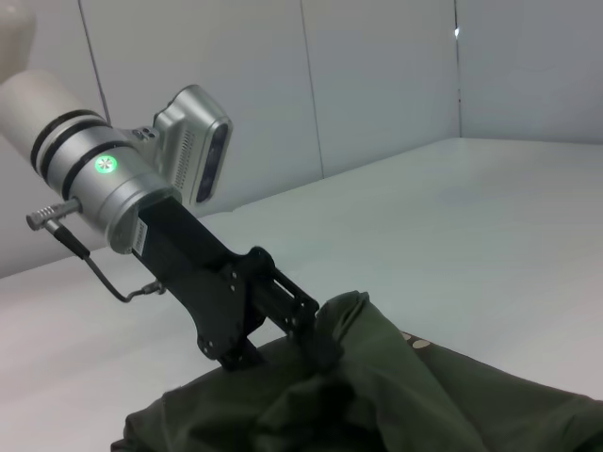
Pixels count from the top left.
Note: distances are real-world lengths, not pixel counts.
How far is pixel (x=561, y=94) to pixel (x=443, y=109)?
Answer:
Around 0.265 m.
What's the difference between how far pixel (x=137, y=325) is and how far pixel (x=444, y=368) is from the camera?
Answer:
Around 0.164 m.
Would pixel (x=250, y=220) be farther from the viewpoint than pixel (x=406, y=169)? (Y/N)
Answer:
N.
